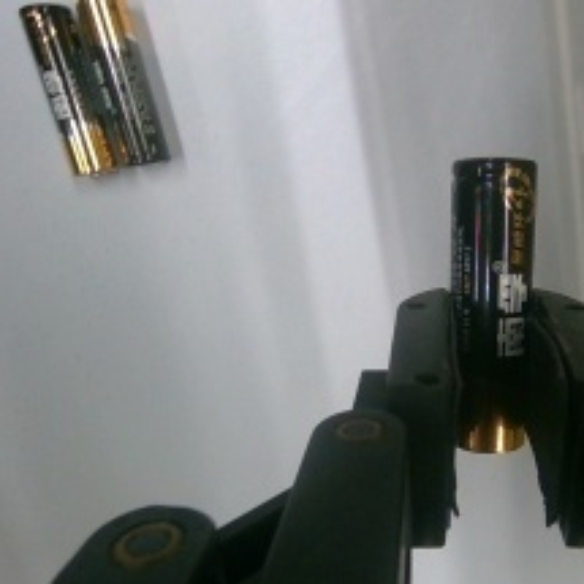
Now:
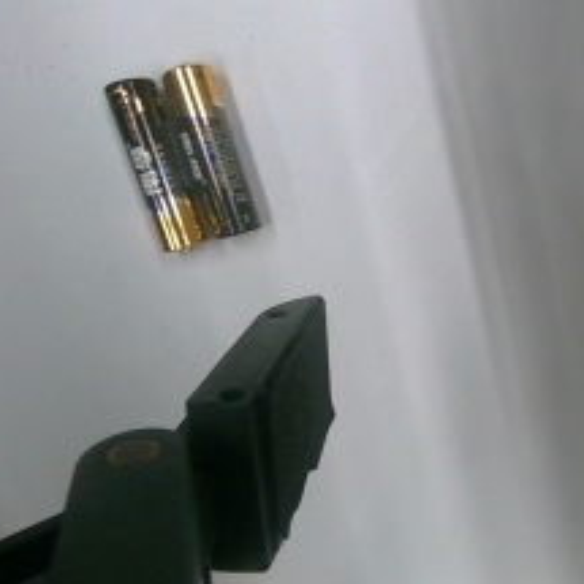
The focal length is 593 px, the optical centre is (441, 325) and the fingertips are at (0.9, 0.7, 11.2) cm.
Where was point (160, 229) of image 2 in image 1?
[71, 153]
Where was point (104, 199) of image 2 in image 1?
[20, 120]
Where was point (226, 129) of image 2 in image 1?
[139, 61]
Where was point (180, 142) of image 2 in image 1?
[92, 71]
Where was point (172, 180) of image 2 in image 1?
[83, 107]
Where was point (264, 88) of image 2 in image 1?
[180, 26]
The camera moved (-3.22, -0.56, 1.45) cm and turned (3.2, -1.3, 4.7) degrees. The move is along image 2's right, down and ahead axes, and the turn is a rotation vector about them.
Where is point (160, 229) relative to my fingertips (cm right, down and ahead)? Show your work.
Same point in image 1: (71, 153)
Lens distortion: small
Without the rotation = (71, 153) rotated by (-3.2, 1.3, -4.7) degrees = (83, 220)
Parallax in x = 83 - 160 = -77 px
Pixels from centre = 83 - 441 = -358 px
Depth = (focal length · move right - pixels from centre · move ahead) / parallax = (593 · (-3.22) - (-358) · 1.45) / (-77) = (-1909.46 - (-519.1)) / (-77) = -1390.36 / (-77) = 18.1 cm
Right of the camera = (x - centre x) · depth / focal length = (160 - 441) · 18.1 / 593 = -8.6 cm
Down from the camera = (y - centre y) · depth / focal length = (229 - 325) · 18.1 / 593 = -2.9 cm
From the fingertips = (right, down, depth) - fingertips = (-8.6, -2.9, 18.1) - (0.9, 0.7, 11.2) = (-9.5, -3.6, 6.9) cm
Between the fingers? no
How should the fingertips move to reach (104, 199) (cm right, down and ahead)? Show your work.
Same point in image 1: (20, 120)
Lens distortion: small
Without the rotation = (20, 120) rotated by (-3.2, 1.3, -4.7) degrees = (33, 193)
Parallax in x = 33 - 104 = -71 px
Pixels from centre = 33 - 441 = -408 px
Depth = (focal length · move right - pixels from centre · move ahead) / parallax = (593 · (-3.22) - (-408) · 1.45) / (-71) = (-1909.46 - (-591.6)) / (-71) = -1317.86 / (-71) = 18.6 cm
Right of the camera = (x - centre x) · depth / focal length = (104 - 441) · 18.6 / 593 = -10.6 cm
Down from the camera = (y - centre y) · depth / focal length = (199 - 325) · 18.6 / 593 = -4.0 cm
From the fingertips = (right, down, depth) - fingertips = (-10.6, -4.0, 18.6) - (0.9, 0.7, 11.2) = (-11.5, -4.7, 7.4) cm
Between the fingers? no
